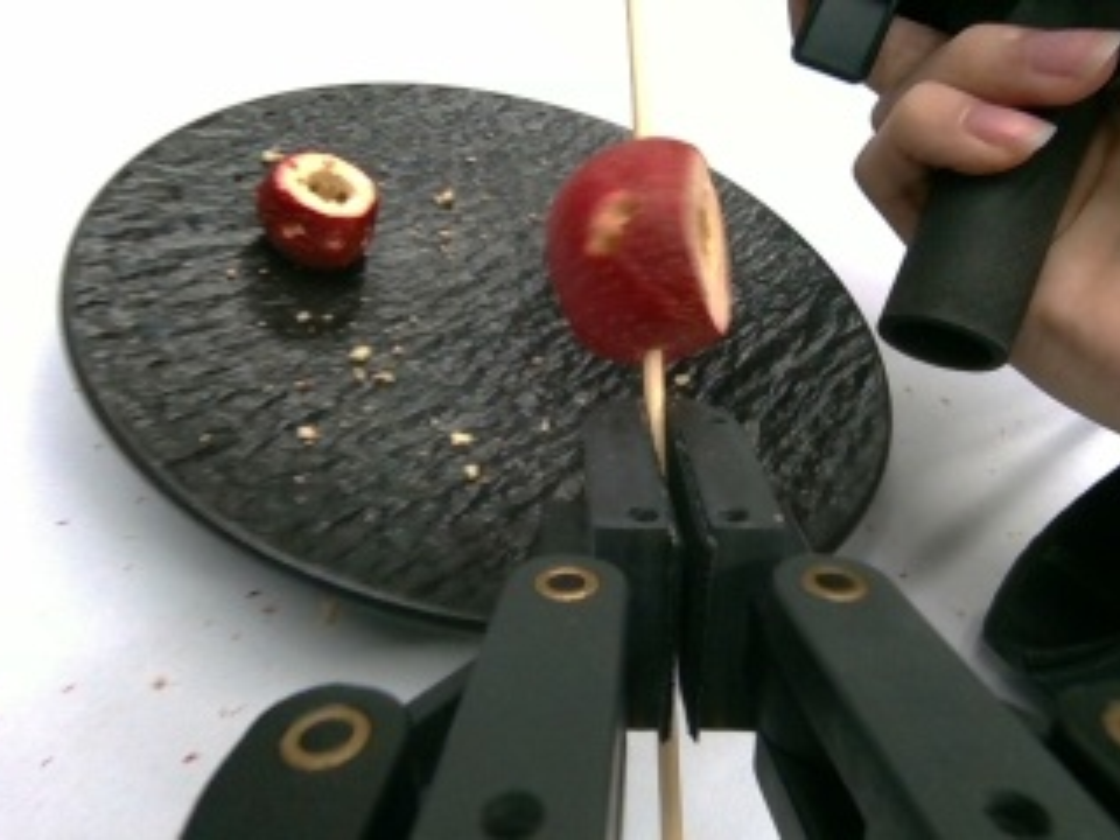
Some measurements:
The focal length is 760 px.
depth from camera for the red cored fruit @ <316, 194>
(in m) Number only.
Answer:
0.202
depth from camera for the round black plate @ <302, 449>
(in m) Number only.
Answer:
0.156
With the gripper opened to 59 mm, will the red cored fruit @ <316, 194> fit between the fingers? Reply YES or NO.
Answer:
YES.
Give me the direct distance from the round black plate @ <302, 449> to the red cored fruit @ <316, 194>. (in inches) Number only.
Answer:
3.2
